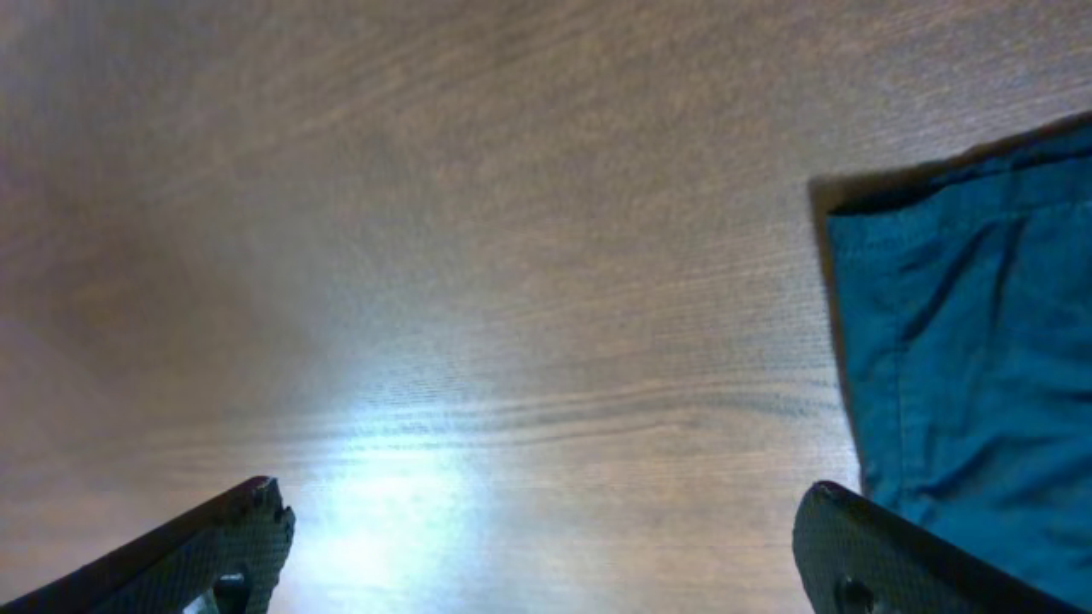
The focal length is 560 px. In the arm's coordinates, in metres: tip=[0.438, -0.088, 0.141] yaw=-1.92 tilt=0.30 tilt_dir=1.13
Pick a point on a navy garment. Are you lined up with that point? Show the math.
Navy garment: pixel (964, 256)
Where the gripper would land: (651, 255)
Gap right in the image ≈ 0.106 m
Gap up in the image ≈ 0.013 m
Image right, in the arm's axes = (cos(yaw), sin(yaw)) = (cos(-1.92), sin(-1.92)) = (-0.342, -0.940)
Image up, in the arm's axes = (-sin(yaw), cos(yaw)) = (0.940, -0.342)
Move = gap right × image right + gap up × image up = 0.106 × (-0.342, -0.940) + 0.013 × (0.940, -0.342) = (-0.024, -0.104) m
Target = tip + move = (0.438, -0.088) + (-0.024, -0.104) = (0.414, -0.192) m
Length of the move = √((-0.024)² + (-0.104)²) = 0.107 m
Lined up (within 0.02 m)? 0.107 ≥ 0.02, so no
